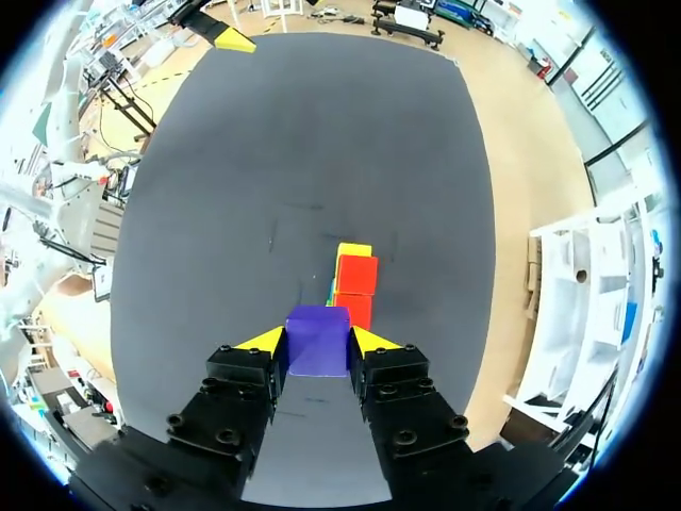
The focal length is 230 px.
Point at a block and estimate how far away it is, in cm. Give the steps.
Pixel: (355, 277)
Opposite edges: (337, 273), (376, 276)
Size in the image = sqrt((376 - 337)**2 + (276 - 273)**2) = 39 px
Real size ~ 3.0 cm
Depth = focal length * real size / size in the image = 230 * 3.0 / 39 = 17.7 cm
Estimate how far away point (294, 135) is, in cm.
32.2
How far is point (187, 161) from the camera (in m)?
0.32
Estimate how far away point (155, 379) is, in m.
0.26
